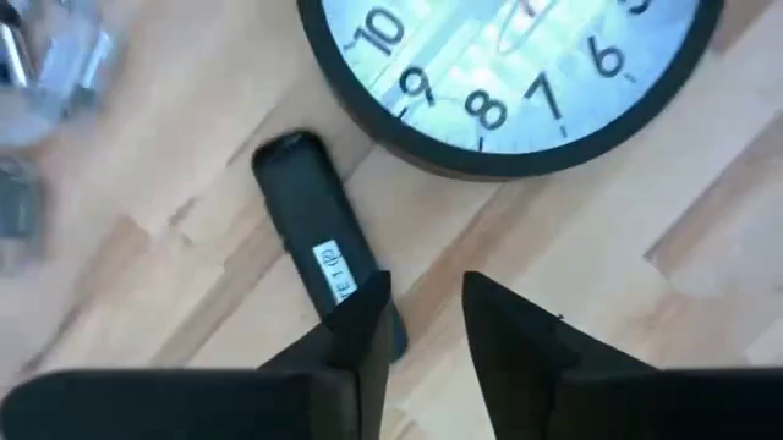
As seen in the photo, from the gripper the long black remote is off to the left.
The displacement taking the clock seen at 502,87 to the long black remote seen at 308,205, expressed in the camera's left/right, up/down and forward/back, is 4in to the left, 2in down and 1in forward.
